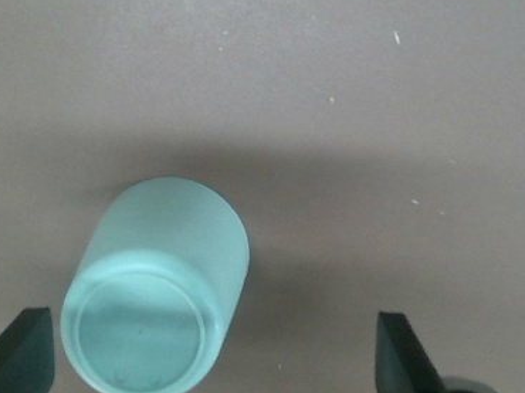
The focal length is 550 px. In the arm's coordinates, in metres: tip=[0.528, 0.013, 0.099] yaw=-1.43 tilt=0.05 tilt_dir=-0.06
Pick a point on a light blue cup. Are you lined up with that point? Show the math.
Light blue cup: at (153, 294)
Where the gripper would land: (224, 284)
Offset right in the image ≈ -0.023 m
Offset up in the image ≈ 0.002 m
Image right, in the arm's axes = (cos(yaw), sin(yaw)) = (cos(-1.43), sin(-1.43)) = (0.140, -0.990)
Image up, in the arm's axes = (-sin(yaw), cos(yaw)) = (0.990, 0.140)
Move = offset right × image right + offset up × image up = -0.023 × (0.140, -0.990) + 0.002 × (0.990, 0.140) = (-0.001, 0.023) m
New position = tip + move = (0.528, 0.013) + (-0.001, 0.023) = (0.527, 0.036) m
Length of the move = √((-0.001)² + 0.023²) = 0.023 m
Lined up (within 0.02 m)? 0.023 ≥ 0.02, so no
